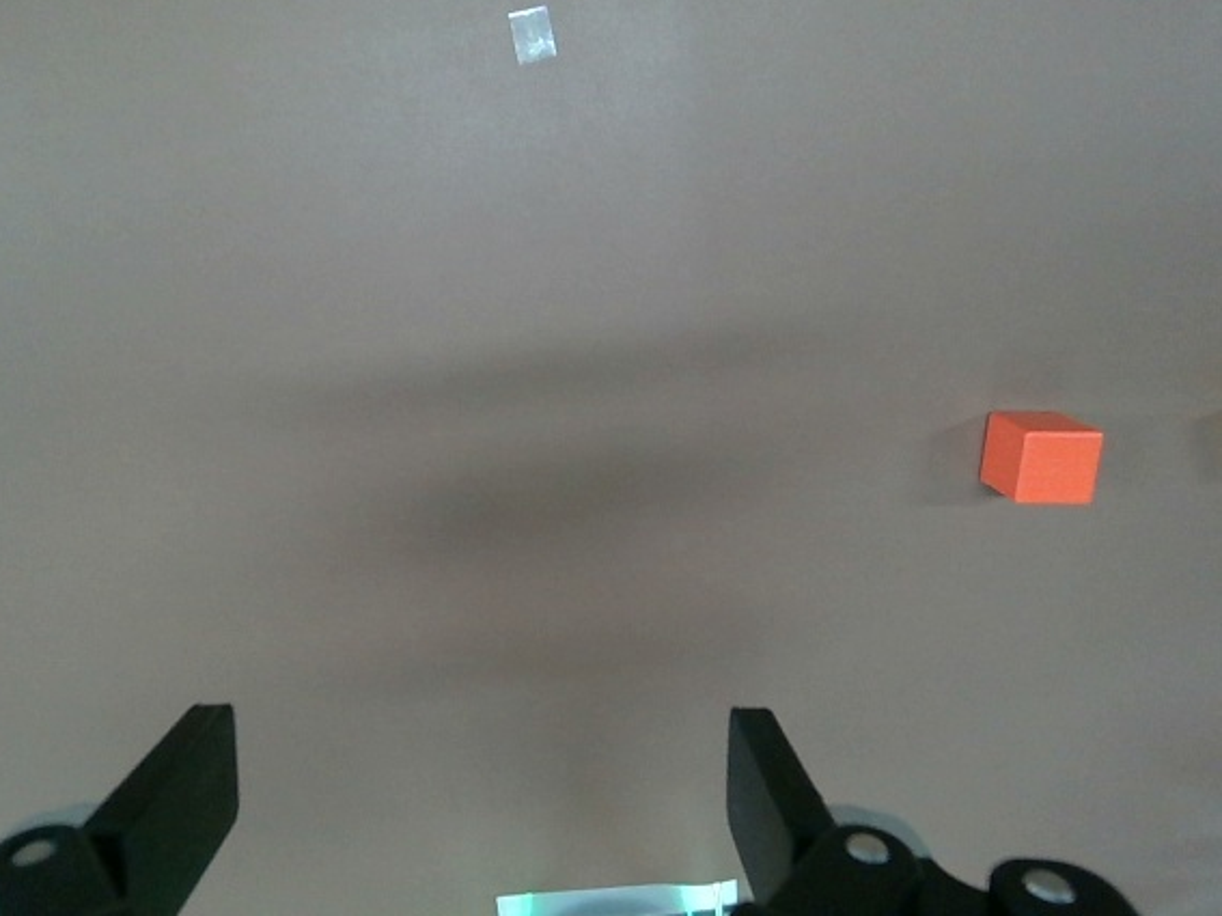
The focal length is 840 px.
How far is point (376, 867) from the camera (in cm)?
66.3
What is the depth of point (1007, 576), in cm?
59.6
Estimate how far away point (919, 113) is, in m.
0.52
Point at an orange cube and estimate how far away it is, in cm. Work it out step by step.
Pixel: (1042, 458)
Edges: (1042, 412), (1042, 503)
Apparent span = 503 - 412 = 91 px
Physical span ≈ 6.0 cm
Depth = focal length * physical span / apparent span = 840 * 6.0 / 91 = 55.4 cm
